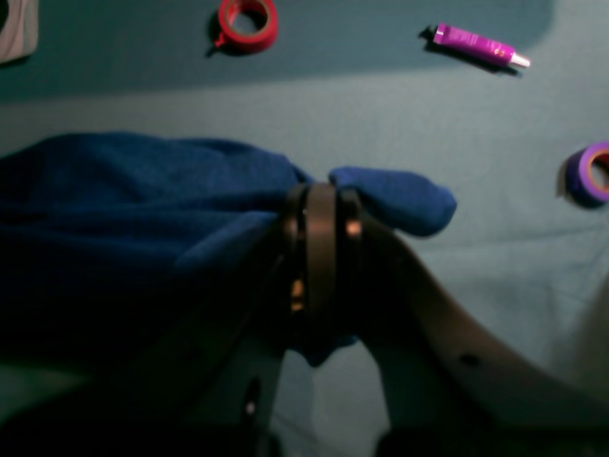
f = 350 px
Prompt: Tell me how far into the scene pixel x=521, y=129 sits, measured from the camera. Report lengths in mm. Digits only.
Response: 295

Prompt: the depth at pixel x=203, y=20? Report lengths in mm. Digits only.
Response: 305

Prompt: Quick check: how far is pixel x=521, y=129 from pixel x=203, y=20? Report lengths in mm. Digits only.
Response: 293

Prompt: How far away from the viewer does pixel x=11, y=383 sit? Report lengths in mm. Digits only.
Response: 242

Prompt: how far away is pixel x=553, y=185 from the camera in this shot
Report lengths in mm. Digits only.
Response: 289

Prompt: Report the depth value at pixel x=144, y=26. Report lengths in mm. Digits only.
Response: 304

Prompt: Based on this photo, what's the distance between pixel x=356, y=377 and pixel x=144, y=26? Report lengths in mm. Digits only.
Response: 338

